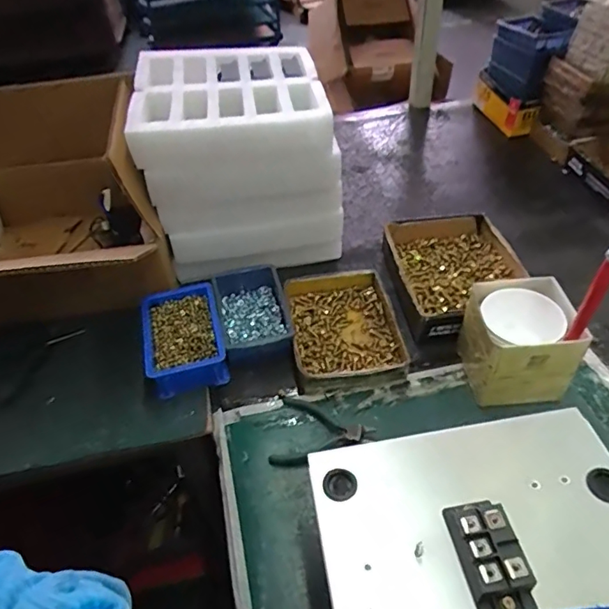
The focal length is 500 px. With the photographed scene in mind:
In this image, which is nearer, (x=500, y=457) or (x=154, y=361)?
(x=500, y=457)

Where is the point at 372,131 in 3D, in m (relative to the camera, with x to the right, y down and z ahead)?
(0.156, -0.395, 1.147)

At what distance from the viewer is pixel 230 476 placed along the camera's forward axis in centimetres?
57.0

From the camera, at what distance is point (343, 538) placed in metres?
0.40

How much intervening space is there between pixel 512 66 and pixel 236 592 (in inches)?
43.30

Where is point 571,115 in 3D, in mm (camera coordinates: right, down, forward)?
(513, -363, 963)

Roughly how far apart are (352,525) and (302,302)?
379 millimetres

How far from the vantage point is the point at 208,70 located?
0.78m

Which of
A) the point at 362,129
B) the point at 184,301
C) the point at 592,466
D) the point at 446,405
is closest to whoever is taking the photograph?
the point at 592,466

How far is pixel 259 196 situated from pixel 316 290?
161 millimetres

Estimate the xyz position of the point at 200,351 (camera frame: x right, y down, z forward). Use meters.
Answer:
(-0.134, 0.061, 0.649)

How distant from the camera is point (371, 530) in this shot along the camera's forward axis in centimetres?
40.1

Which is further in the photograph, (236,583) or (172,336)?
(172,336)

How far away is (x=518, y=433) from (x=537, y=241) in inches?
19.94

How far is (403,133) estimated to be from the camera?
1.15 metres

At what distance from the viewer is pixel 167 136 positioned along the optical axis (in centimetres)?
62.0

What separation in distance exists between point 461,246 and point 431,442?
438 mm

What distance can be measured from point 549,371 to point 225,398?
15.38 inches

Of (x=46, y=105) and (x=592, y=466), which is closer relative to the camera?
(x=592, y=466)

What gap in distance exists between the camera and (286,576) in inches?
19.24

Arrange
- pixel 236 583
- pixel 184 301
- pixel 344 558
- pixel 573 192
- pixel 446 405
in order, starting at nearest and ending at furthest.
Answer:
pixel 344 558 → pixel 236 583 → pixel 446 405 → pixel 184 301 → pixel 573 192

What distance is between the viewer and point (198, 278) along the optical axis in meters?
0.77

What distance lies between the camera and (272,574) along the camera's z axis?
490mm
